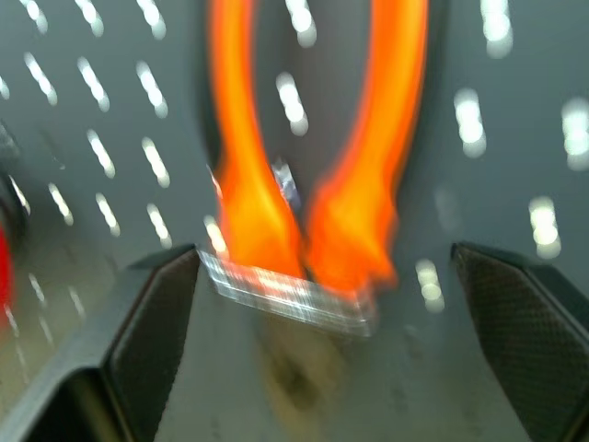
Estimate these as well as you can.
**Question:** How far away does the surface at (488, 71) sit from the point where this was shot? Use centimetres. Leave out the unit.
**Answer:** 8.6

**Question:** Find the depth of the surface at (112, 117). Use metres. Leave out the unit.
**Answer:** 0.115

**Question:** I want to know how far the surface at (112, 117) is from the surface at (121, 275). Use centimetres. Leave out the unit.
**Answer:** 6.5

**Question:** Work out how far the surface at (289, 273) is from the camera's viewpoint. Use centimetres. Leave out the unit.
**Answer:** 9.4

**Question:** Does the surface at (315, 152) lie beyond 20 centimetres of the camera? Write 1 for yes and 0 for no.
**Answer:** 0

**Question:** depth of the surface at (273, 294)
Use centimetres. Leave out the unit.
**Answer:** 11.1

